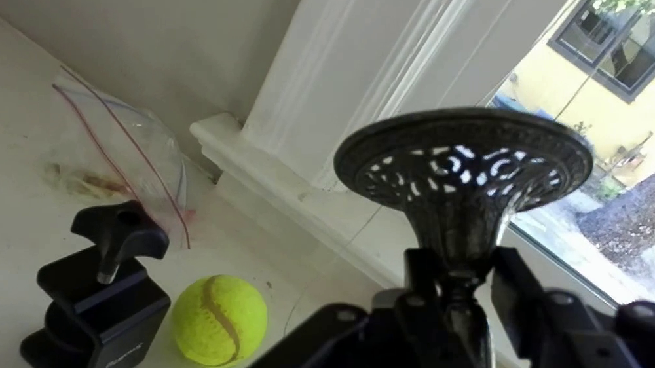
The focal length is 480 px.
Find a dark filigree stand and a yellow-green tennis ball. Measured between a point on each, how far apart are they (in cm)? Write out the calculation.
Dark filigree stand: at (463, 167), depth ≈ 15.1 cm
Yellow-green tennis ball: at (219, 315), depth ≈ 31.2 cm
Offset in the image plane ≈ 15.3 cm
Depth offset = 31.2 - 15.1 = 16.1 cm
Distance = √(offset in the image plane² + depth offset²) = √(15.3² + 16.1²) = 22.2 cm
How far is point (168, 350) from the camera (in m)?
0.336
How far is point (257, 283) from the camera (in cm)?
42.4
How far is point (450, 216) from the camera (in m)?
0.159
